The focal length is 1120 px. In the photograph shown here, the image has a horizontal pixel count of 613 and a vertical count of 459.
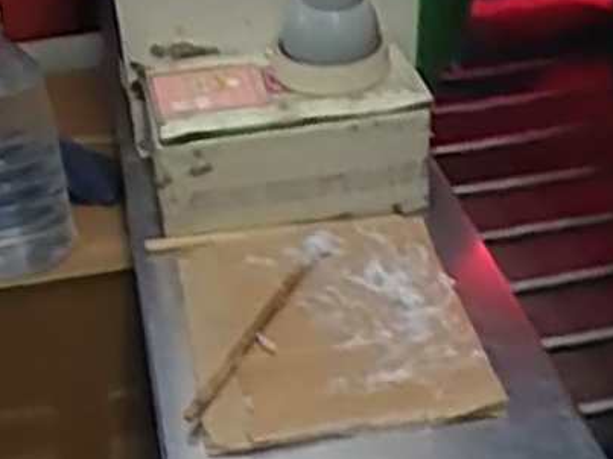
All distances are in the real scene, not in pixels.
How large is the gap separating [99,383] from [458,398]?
432mm

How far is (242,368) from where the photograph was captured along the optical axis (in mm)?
672

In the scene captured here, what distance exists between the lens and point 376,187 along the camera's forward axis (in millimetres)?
786

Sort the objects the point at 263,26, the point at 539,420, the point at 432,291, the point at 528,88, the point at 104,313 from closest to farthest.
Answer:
1. the point at 539,420
2. the point at 432,291
3. the point at 263,26
4. the point at 104,313
5. the point at 528,88

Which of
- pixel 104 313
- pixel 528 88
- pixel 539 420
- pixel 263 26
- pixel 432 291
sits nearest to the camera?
pixel 539 420

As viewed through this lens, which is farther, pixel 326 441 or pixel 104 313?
pixel 104 313

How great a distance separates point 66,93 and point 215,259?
458mm

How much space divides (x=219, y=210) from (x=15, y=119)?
0.587 ft

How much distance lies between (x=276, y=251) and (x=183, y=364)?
11.5 cm

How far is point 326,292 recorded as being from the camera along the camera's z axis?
730mm

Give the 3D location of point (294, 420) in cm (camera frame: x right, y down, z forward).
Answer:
(-0.7, 10.9, 64.4)

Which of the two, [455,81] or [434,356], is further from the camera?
[455,81]

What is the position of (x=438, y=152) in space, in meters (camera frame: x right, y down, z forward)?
(0.119, -0.069, 0.999)

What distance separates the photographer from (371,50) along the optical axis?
78.2cm

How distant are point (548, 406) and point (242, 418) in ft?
0.58

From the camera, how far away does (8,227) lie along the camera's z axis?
90.0 centimetres

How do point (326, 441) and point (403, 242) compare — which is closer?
point (326, 441)

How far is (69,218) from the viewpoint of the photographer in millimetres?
936

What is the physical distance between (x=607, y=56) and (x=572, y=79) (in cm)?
4.2

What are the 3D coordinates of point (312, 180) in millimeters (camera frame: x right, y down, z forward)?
(4, -35, 785)

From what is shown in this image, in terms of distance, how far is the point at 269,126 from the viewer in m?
0.77

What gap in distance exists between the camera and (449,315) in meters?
0.70

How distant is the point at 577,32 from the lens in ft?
3.45
